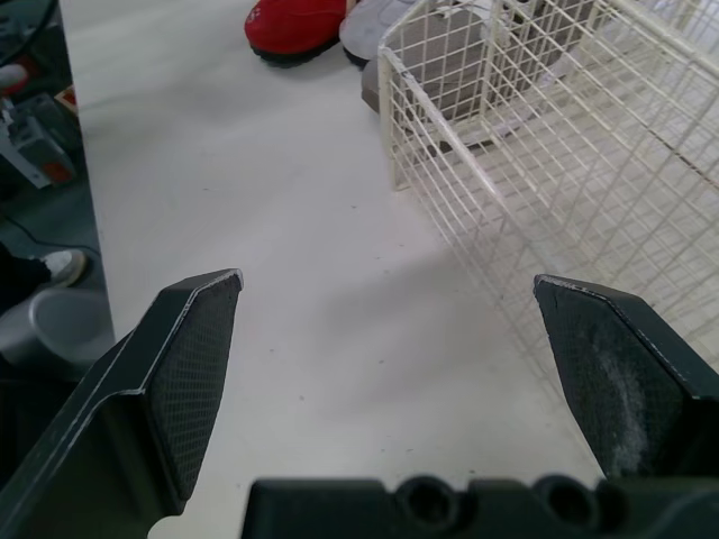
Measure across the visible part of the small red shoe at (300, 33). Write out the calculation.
Real span ≈ 7.6 cm
Edges: (245, 33), (337, 33)
Apparent span = 337 - 245 = 92 px
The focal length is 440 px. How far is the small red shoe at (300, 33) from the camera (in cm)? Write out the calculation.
Distance from the camera = focal length · real span / apparent span = 440 · 7.6 / 92 = 36.3 cm
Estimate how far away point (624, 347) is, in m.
0.07
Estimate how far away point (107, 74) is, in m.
0.38
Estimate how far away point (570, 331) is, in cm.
8.6
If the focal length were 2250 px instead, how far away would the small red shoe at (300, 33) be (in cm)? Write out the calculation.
Distance from the camera = focal length · real span / apparent span = 2250 · 7.6 / 92 = 185.9 cm
